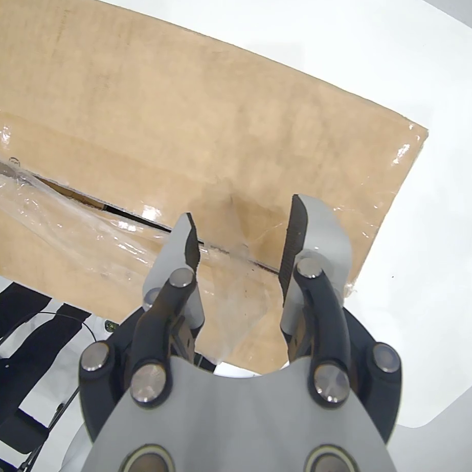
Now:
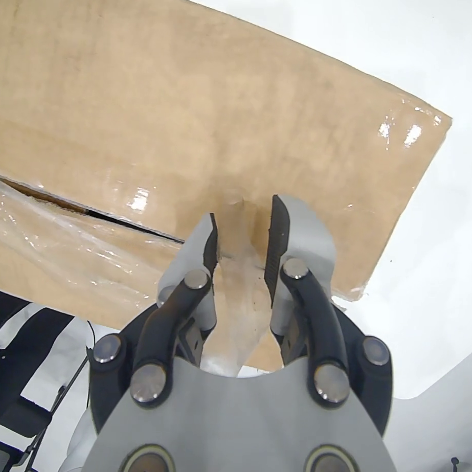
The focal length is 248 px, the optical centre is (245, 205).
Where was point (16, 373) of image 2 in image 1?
[17, 382]
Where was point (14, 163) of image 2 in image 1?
[46, 163]
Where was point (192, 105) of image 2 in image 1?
[200, 117]
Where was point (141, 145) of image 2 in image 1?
[155, 150]
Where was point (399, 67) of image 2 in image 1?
[391, 89]
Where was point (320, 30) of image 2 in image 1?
[318, 58]
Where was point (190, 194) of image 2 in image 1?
[195, 194]
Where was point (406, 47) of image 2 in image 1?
[397, 72]
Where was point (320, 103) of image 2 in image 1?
[309, 116]
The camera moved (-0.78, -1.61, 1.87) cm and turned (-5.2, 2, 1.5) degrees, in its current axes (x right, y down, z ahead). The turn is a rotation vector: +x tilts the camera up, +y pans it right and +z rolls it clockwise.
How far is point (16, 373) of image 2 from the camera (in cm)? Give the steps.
In image 1: (17, 382)
Lens distortion: too large to triangulate
Estimated depth ~ 68.8 cm
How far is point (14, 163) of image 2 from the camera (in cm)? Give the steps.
In image 1: (46, 163)
Lens distortion: too large to triangulate
Estimated depth ~ 15.5 cm
